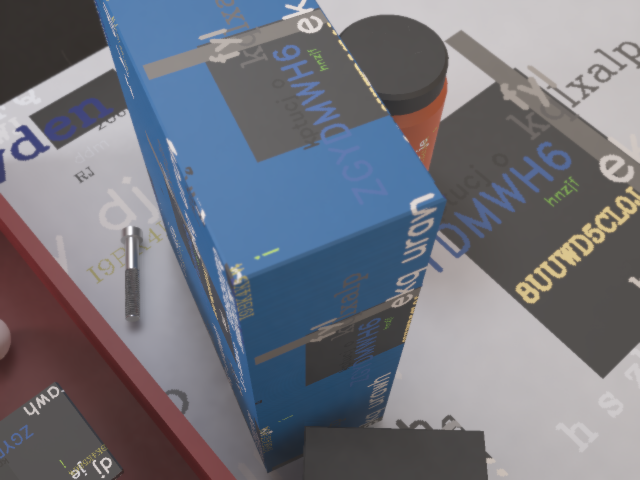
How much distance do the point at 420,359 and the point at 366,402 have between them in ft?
0.22

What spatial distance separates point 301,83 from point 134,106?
0.09 m

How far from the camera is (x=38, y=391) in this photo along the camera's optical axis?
38.4 centimetres

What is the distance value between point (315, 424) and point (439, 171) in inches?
7.62

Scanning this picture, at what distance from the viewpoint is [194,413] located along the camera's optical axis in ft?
1.26

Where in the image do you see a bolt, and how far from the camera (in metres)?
(132, 271), 0.413 metres

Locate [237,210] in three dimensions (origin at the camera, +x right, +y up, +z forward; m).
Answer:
(-0.022, 0.008, 0.204)

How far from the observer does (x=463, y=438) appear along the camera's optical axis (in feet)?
1.05

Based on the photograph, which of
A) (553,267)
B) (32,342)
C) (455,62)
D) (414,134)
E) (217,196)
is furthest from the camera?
(455,62)

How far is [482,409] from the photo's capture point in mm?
387

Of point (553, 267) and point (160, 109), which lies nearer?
point (160, 109)

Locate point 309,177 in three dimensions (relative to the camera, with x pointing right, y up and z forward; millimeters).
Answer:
(-3, 17, 210)

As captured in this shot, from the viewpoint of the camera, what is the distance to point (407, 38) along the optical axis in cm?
36.8

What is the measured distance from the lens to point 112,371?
0.39 m

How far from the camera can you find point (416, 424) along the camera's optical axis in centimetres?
38.2

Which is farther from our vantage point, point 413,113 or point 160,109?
point 413,113

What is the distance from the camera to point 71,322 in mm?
404

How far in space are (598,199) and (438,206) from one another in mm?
281
